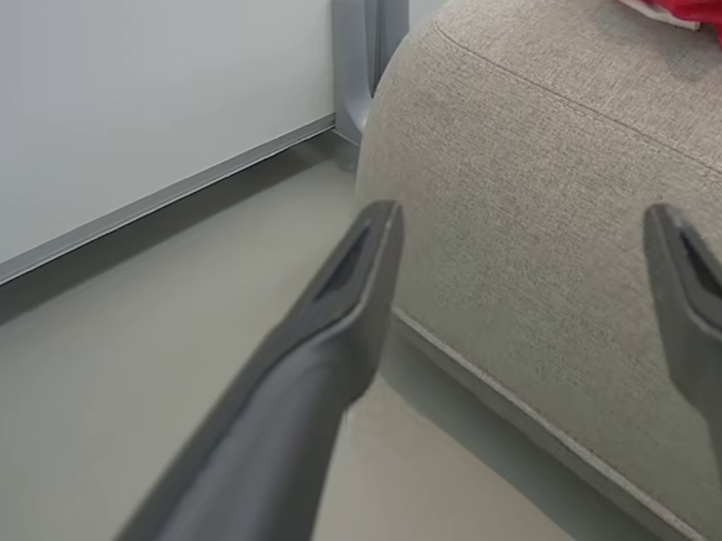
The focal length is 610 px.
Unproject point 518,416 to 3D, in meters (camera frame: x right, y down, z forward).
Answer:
(0.113, 0.106, 0.435)

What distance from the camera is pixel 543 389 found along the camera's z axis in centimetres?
38.5

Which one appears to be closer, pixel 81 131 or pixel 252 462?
pixel 252 462

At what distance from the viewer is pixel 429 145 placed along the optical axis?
36.6cm

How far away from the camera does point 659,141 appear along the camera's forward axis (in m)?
0.277

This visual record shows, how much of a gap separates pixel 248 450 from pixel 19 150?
20.45 inches

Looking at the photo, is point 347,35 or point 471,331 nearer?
point 471,331

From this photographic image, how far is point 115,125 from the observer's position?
0.554 m

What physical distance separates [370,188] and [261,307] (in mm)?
232

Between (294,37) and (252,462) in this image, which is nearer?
(252,462)

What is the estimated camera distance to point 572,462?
417 millimetres

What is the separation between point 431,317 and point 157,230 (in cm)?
37.0

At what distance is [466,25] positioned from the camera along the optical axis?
1.171 ft

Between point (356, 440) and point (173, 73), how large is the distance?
0.354 metres

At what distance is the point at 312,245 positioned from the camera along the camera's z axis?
680mm

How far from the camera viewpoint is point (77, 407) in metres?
0.552

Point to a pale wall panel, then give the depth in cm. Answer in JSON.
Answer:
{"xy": [21, 11], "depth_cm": 45.1}

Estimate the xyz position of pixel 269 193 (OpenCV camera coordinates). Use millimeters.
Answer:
(-103, -92, 736)
